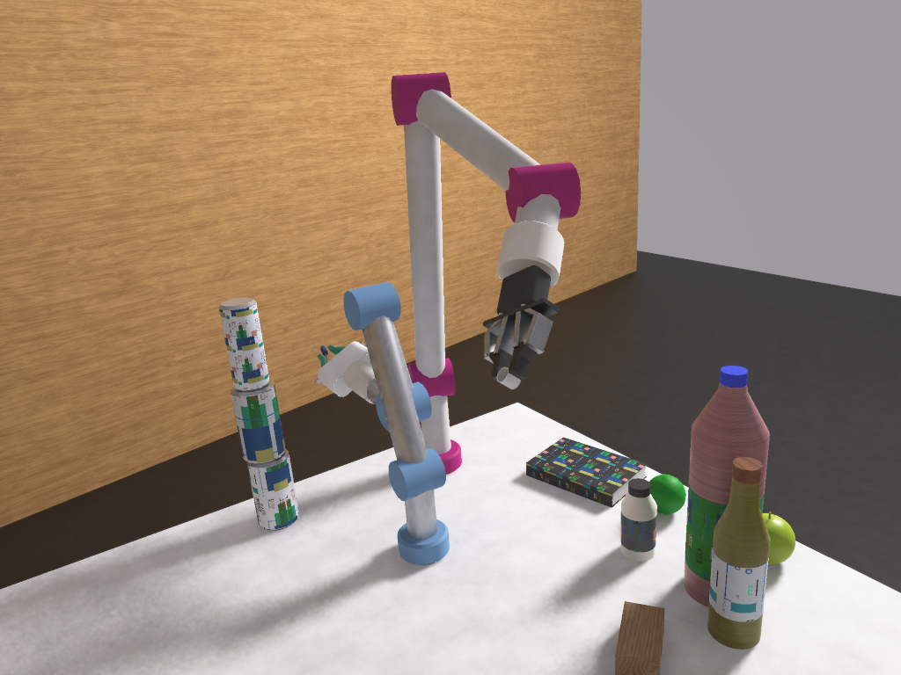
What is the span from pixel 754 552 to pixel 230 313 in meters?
0.74

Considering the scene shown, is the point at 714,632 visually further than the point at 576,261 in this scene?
No

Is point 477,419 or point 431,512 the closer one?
point 431,512

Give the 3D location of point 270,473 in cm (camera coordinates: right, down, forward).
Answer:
(-28.0, 21.2, 106.0)

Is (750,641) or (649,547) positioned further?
(649,547)

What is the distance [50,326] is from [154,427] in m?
0.66

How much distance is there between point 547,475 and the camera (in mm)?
1167

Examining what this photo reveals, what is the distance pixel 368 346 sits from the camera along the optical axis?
3.165 feet

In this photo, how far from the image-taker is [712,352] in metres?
4.09

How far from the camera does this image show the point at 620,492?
1.11m

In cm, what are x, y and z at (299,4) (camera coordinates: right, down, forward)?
(-73.6, -162.5, 331.6)

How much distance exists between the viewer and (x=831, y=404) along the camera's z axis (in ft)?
10.92

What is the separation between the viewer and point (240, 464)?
3177mm

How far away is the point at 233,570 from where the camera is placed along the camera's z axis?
1006mm

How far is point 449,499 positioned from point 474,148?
59.0cm

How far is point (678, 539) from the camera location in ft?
3.29

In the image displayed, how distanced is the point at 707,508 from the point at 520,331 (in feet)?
1.12

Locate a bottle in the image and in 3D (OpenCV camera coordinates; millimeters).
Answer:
[638,521], at (260, 255, 942)
